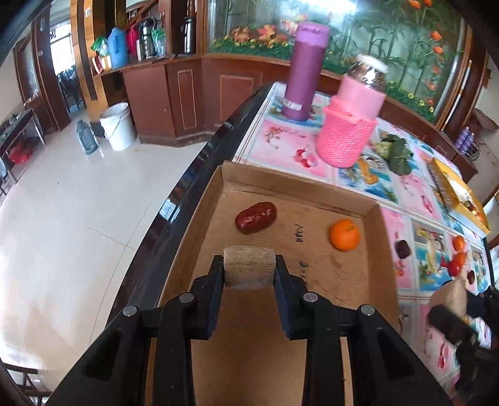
Grasp planning: width of the tan cork-like cylinder? Use a full sentence.
The span of the tan cork-like cylinder from edge to edge is 31 millimeters.
How far is the cardboard tray from me, looking through this camera? Use a full sentence.
The depth of the cardboard tray is 226 millimeters.
Quick one: is the red date at x=256, y=217 under 10 millimeters wide?
no
Which is closer to the camera if you compare the purple bottle and the orange? Use a full sentence.
Comparing the purple bottle and the orange, the smaller distance from the camera belongs to the orange.
How far does the tan cork-like cylinder lie from the point of view of this shot? Use a full sentence.
The distance from the camera to the tan cork-like cylinder comes out to 109 millimeters.
In terms of distance to the camera, which is greater: the pink wrapped jar or the red date at x=256, y=217? Use a full sentence.
Between the pink wrapped jar and the red date at x=256, y=217, the object deeper in the scene is the pink wrapped jar.
Need depth of the dark date at x=401, y=248 from the camera. Use a full sentence.
The dark date at x=401, y=248 lies at roughly 198 millimeters from the camera.
